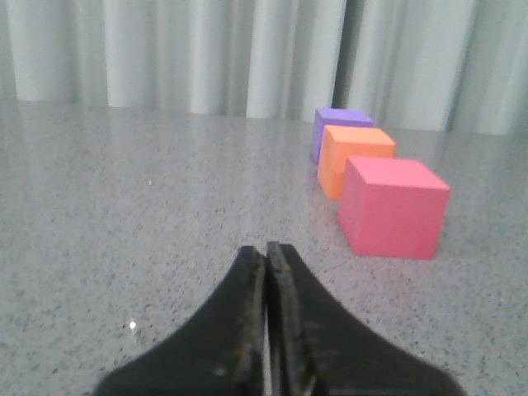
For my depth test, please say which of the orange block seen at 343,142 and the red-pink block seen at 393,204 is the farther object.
the orange block
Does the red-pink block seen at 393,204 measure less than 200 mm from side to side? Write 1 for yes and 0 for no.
1
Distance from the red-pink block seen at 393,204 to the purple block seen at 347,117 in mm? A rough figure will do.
217 mm
